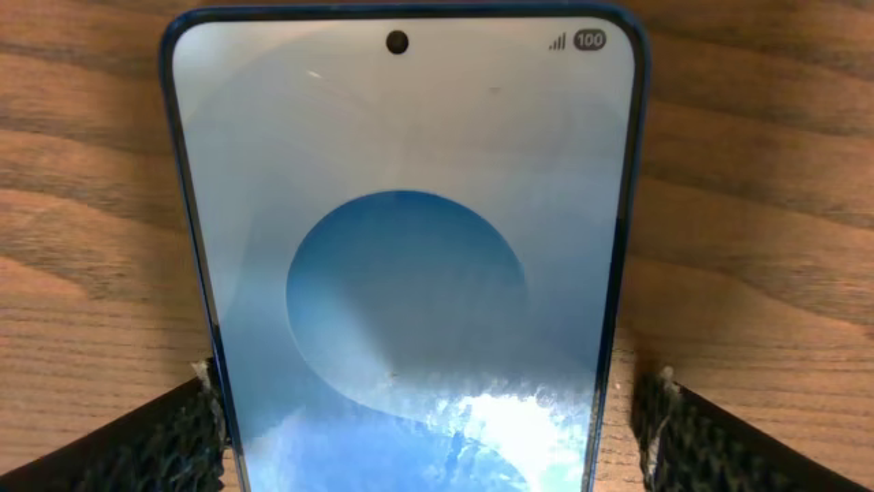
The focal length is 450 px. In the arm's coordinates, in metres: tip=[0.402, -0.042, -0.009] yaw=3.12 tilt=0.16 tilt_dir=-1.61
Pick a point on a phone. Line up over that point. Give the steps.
Phone: at (407, 137)
Where the gripper would land: (435, 403)
Error right in the image ≈ -0.005 m
Error up in the image ≈ 0.056 m
Image right, in the arm's axes = (cos(yaw), sin(yaw)) = (cos(3.12), sin(3.12)) = (-1.000, 0.022)
Image up, in the arm's axes = (-sin(yaw), cos(yaw)) = (-0.022, -1.000)
Move = error right × image right + error up × image up = -0.005 × (-1.000, 0.022) + 0.056 × (-0.022, -1.000) = (0.004, -0.056) m
Goal = tip + move = (0.402, -0.042) + (0.004, -0.056) = (0.406, -0.098) m
Length of the move = √(0.004² + (-0.056)²) = 0.056 m
Lined up before the move (within 0.02 m)? 0.056 ≥ 0.02, so no
